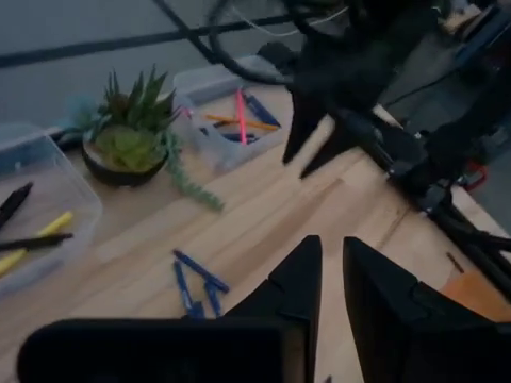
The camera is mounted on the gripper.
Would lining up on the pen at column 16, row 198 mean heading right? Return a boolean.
False
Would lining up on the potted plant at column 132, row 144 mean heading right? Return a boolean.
False
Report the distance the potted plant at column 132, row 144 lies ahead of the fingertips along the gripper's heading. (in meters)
About 0.300 m.
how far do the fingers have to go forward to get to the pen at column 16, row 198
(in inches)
About 9.8 in, forward only.
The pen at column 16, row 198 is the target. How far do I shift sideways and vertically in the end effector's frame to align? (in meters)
You'd move 0.323 m to the left and 0.075 m down.
